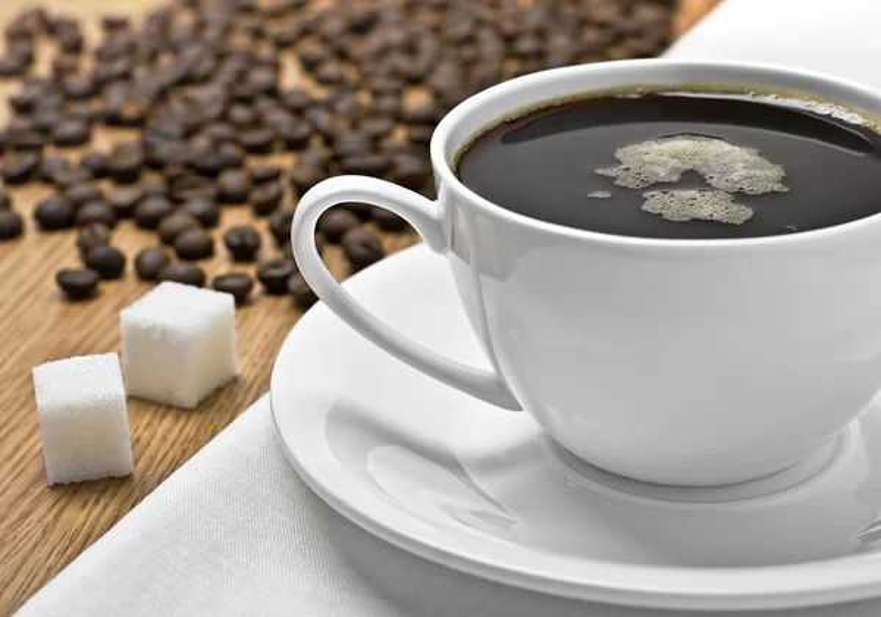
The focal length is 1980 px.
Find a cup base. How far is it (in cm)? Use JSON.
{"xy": [702, 492], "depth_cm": 34.4}
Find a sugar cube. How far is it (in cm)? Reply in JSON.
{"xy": [82, 419], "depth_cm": 39.2}
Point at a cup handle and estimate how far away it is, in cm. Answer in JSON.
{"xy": [353, 309], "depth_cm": 35.7}
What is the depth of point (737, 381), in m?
0.323
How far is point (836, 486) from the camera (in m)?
0.341
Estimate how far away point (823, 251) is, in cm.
31.1
